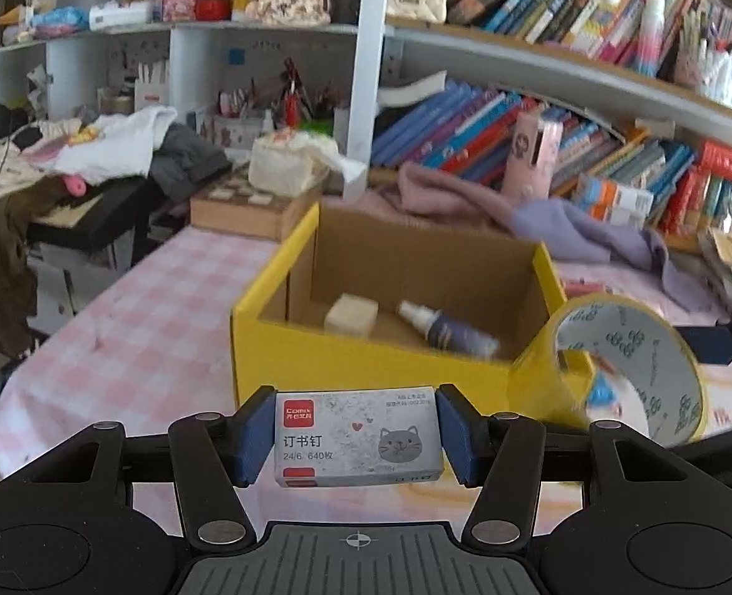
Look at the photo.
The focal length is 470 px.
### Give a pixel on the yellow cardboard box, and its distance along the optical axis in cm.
x=359, y=361, 28.9 centimeters

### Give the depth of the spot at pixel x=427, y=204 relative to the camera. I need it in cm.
Approx. 71.2 centimeters

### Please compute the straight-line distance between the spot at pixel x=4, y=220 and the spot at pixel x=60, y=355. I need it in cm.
Approx. 40.4 centimeters

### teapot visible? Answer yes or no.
No

